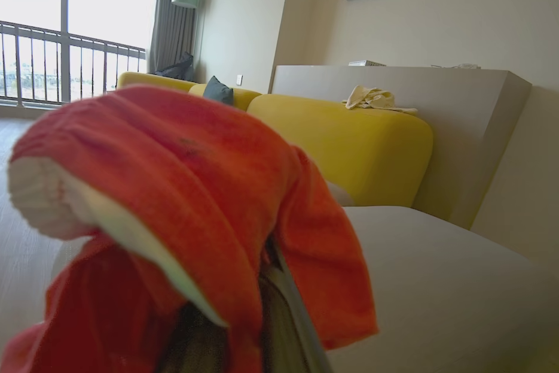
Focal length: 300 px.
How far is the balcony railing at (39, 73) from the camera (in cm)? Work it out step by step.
Real span ≈ 76.0 cm
Endpoints: (34, 101), (47, 29)
Span in the image = √((47 − 34)² + (101 − 29)²) = 73 px
Depth = focal length × real span ÷ span in the image = 300 × 76.0 ÷ 73 = 312.3 cm
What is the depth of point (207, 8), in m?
3.122
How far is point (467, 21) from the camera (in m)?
1.315
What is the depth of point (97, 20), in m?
3.200
